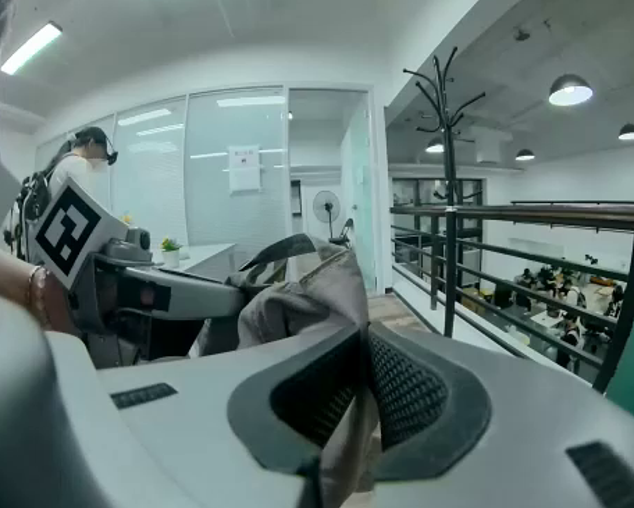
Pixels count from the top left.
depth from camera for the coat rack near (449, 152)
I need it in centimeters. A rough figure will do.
73 centimeters
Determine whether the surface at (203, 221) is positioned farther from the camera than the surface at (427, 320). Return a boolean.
True
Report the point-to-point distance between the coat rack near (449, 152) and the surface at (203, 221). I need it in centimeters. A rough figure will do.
232 centimeters
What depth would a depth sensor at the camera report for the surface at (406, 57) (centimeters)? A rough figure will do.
128 centimeters
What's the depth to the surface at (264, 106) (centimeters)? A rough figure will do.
190 centimeters
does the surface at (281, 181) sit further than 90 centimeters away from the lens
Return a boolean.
True
